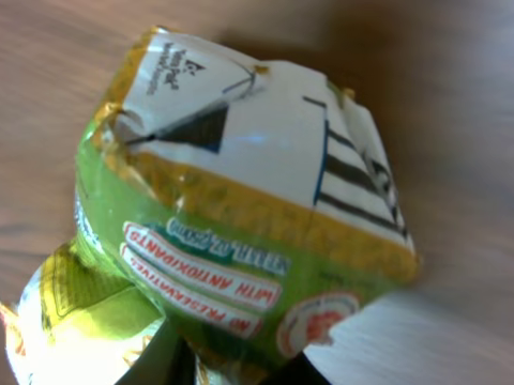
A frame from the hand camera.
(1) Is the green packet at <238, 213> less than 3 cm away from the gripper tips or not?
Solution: nope
